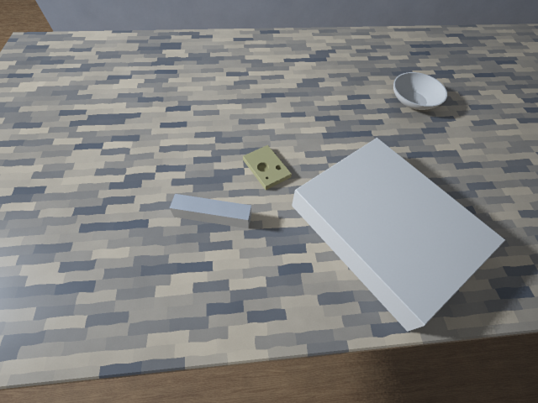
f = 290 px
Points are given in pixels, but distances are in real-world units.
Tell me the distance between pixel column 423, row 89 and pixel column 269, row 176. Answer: approximately 0.326m
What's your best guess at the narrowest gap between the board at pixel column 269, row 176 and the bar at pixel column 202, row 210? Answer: approximately 0.041m
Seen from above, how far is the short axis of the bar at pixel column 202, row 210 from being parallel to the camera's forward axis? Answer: approximately 9 degrees
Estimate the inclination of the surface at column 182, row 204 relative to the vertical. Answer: approximately 90 degrees
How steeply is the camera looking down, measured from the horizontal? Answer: approximately 58 degrees
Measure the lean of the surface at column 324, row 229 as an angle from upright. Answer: approximately 0 degrees
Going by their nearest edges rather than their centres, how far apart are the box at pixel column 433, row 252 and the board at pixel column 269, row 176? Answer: approximately 0.036m
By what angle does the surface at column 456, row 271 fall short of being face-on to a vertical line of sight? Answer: approximately 0 degrees
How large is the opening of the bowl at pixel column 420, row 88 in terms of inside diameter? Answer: approximately 0.081m
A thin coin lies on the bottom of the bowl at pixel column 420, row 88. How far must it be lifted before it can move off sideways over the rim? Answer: approximately 0.022m
